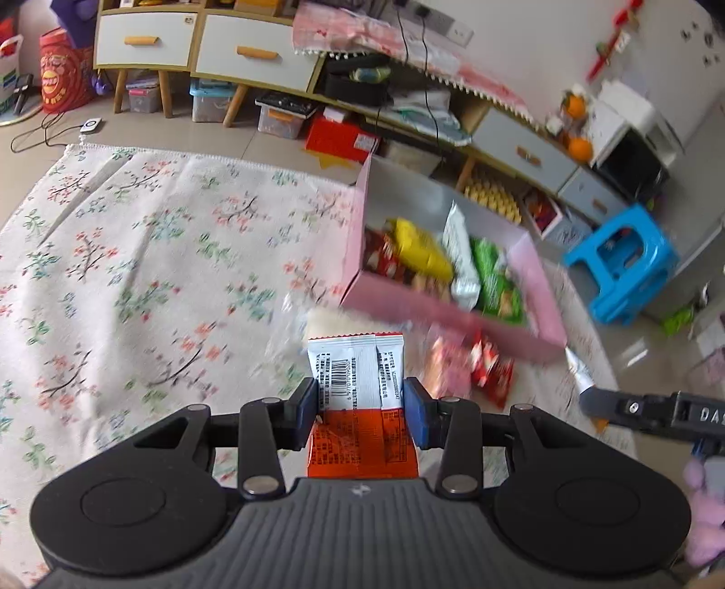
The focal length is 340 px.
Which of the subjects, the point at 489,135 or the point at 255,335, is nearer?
the point at 255,335

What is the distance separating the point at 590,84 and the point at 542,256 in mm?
831

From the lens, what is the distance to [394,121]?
92.7 centimetres

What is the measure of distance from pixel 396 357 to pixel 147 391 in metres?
0.161

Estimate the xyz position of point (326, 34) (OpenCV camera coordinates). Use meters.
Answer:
(-0.090, -0.750, 0.695)

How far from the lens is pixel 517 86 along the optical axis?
1029 mm

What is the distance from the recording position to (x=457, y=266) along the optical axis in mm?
325

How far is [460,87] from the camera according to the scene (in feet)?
2.747

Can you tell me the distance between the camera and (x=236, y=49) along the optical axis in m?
0.703

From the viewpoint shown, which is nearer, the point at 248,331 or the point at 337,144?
the point at 248,331

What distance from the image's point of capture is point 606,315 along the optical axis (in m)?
1.134

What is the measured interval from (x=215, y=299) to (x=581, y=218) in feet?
5.030

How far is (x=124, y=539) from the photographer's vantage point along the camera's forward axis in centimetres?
3.6

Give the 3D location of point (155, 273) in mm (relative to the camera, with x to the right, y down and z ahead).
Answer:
(-161, -27, 230)

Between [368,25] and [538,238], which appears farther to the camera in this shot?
[538,238]

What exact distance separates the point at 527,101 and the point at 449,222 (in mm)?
1119

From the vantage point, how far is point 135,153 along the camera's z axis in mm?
292

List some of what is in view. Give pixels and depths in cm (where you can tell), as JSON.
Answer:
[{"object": "pink box", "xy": [446, 313], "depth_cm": 27.6}, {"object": "pink bar", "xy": [446, 363], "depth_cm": 26.3}, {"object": "blue stool", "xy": [625, 267]}, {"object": "red-and-white snack packet", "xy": [358, 390], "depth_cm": 14.5}, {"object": "red packet", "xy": [491, 367], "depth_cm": 26.8}, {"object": "floral tablecloth", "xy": [136, 272], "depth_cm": 22.2}]
